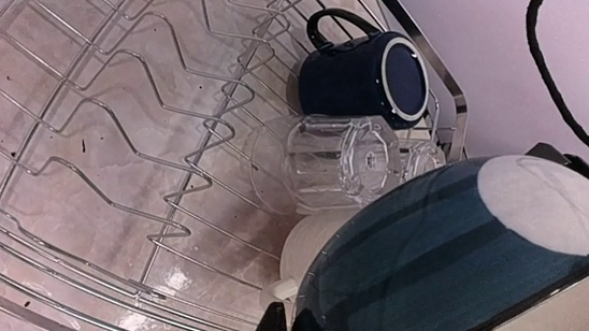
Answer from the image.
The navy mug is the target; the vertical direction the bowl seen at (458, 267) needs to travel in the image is up.
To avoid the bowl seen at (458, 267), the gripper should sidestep left.
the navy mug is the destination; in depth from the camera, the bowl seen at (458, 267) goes farther
